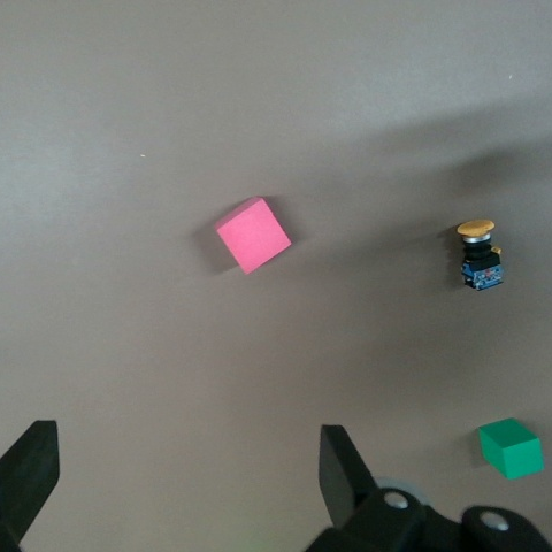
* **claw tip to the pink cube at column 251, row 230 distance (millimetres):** 334
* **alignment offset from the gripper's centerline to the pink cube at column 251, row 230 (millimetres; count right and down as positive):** (46, -88)
